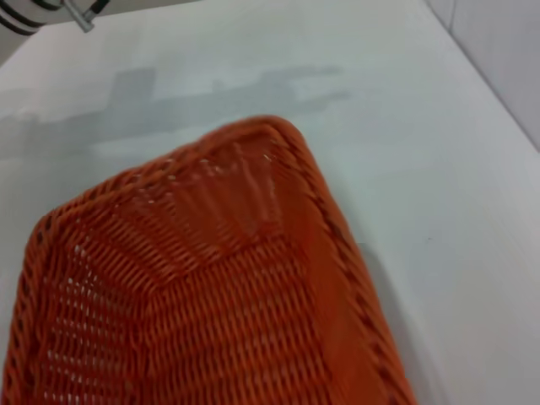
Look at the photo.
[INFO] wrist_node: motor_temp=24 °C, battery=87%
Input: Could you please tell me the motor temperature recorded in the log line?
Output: The motor temperature recorded is 24 °C.
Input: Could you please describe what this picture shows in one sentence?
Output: An empty reddish-orange woven basket sits on a plain white surface, with part of a metallic and black object visible in the top left corner and a shadow cast across the surface.
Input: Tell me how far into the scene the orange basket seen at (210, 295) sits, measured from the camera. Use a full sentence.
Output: Along the camera's viewing axis, the orange basket seen at (210, 295) is 41.1 centimetres out.
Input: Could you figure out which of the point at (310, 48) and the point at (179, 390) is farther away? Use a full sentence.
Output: Comparing the point at (310, 48) with the point at (179, 390), the object at greater depth is the point at (310, 48).
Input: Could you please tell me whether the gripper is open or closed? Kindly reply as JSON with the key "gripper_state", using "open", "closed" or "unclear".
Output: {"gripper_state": "unclear"}
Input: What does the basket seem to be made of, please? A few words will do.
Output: Woven wicker or wicker-like plastic
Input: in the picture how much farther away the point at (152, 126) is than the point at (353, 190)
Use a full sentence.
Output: Subtracting the depth of the point at (353, 190) from that of the point at (152, 126) gives 10.7 centimetres.
